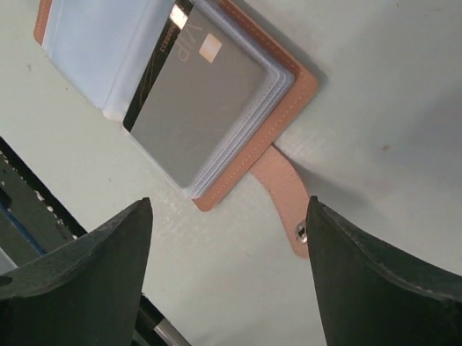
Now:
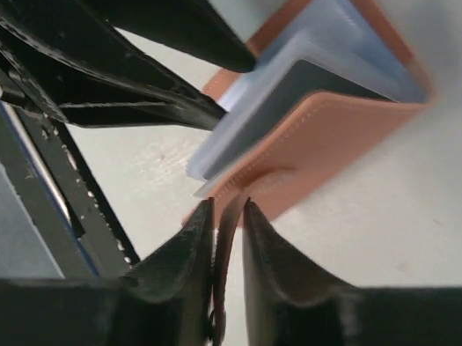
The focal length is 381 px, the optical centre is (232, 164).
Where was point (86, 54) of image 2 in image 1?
moved
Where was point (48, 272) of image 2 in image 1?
[3, 267]
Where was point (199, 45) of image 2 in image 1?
moved
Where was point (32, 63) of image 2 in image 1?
moved
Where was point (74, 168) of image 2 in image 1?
out of view
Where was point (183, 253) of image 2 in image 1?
on the gripper
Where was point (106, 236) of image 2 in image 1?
[25, 192]
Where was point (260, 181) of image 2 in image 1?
moved
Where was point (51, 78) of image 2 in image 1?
out of view
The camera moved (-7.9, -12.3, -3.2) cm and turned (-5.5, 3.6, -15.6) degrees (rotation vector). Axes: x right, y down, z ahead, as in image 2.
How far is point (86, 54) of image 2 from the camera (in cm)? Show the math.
Same point in image 1: it moved, so can't triangulate
Depth: about 12.3 cm
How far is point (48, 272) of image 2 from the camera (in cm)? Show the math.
Same point in image 1: (3, 267)
Lens distortion: small
Corrected for the turn = (3, 267) rotated by (5.5, -3.6, 15.6) degrees = (-42, 163)
Parallax in y = 163 - 272 = -109 px
Pixels from centre = 163 - 164 = -1 px
Depth = (focal length * move down - pixels from centre * move ahead) / parallax = (381 * (-12.3) - (-1) * (-3.2)) / (-109) = (-4686.3 - 3.2) / (-109) = -4689.5 / (-109) = 43.0 cm
